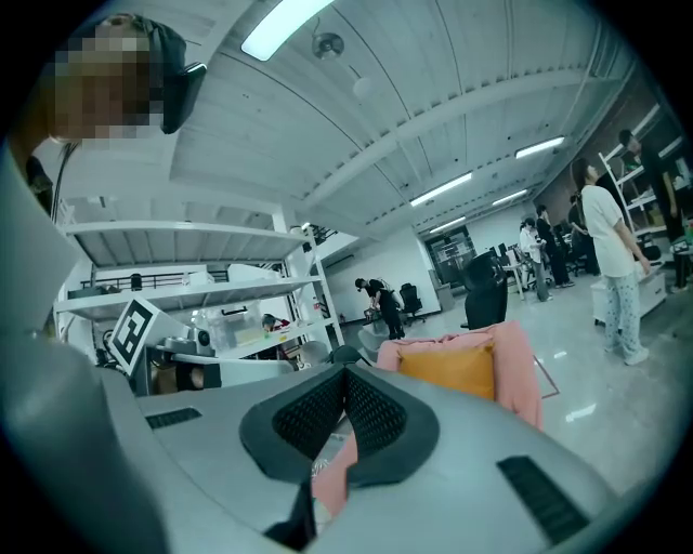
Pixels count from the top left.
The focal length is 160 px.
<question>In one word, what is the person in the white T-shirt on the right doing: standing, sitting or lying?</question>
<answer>Standing</answer>
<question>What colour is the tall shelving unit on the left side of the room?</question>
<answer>White</answer>
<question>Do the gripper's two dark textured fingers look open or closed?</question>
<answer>Closed, tips together</answer>
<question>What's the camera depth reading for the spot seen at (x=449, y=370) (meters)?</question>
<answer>The depth is 0.47 m.</answer>
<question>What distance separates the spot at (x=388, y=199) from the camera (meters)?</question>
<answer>It's 3.20 m away.</answer>
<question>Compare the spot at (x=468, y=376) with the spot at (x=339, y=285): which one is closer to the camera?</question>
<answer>Should be the spot at (x=468, y=376).</answer>
